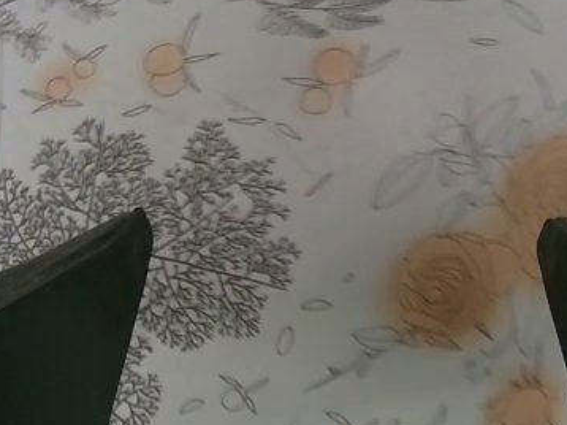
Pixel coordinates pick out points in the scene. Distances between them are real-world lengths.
Input: Judging from the image, how far is pixel (361, 363) from pixel (501, 38)?
Output: 0.097 m
Input: Judging from the image, how far is pixel (159, 362) from pixel (510, 281)?
Output: 0.096 m
Input: Judging from the image, how far is pixel (433, 83) from pixel (38, 192)?
Output: 0.112 m
Input: camera to pixel (38, 192) distance pls
Output: 0.177 m
Input: How far does pixel (487, 45) lie from the point of view of this shot?
Output: 0.168 m
Input: In this picture, how far from the camera is pixel (433, 83)?
Output: 0.168 m
